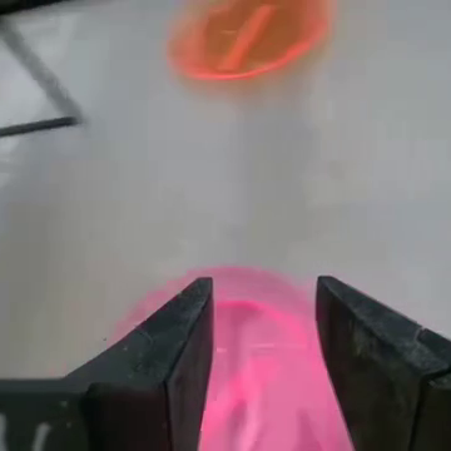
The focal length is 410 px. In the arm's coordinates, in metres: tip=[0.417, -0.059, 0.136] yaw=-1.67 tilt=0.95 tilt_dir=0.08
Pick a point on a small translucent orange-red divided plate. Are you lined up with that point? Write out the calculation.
Small translucent orange-red divided plate: at (239, 38)
Where the gripper would land if it went straight down: (311, 398)
Gap right in the image ≈ -0.029 m
Gap up in the image ≈ 0.314 m
Image right, in the arm's axes = (cos(yaw), sin(yaw)) = (cos(-1.67), sin(-1.67)) = (-0.099, -0.995)
Image up, in the arm's axes = (-sin(yaw), cos(yaw)) = (0.995, -0.099)
Move = gap right × image right + gap up × image up = -0.029 × (-0.099, -0.995) + 0.314 × (0.995, -0.099) = (0.315, -0.002) m
Target = tip + move = (0.417, -0.059) + (0.315, -0.002) = (0.732, -0.061) m
Distance to move = √(0.315² + (-0.002)²) = 0.315 m
Lined up (within 0.02 m)? 0.315 ≥ 0.02, so no
